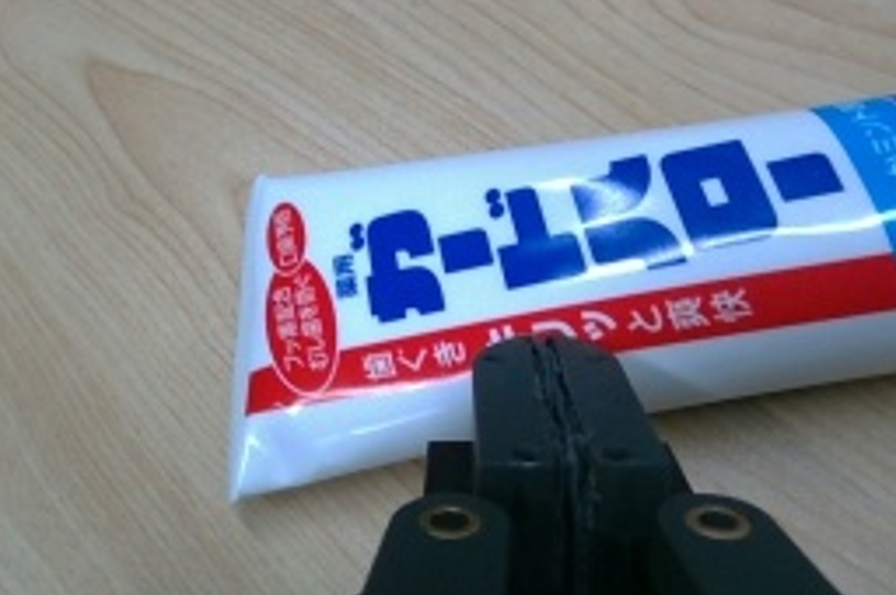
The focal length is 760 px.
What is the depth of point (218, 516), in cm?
12.6
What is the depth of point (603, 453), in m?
0.073
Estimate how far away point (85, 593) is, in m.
0.122
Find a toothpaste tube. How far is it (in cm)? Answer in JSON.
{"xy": [880, 236], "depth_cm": 9.8}
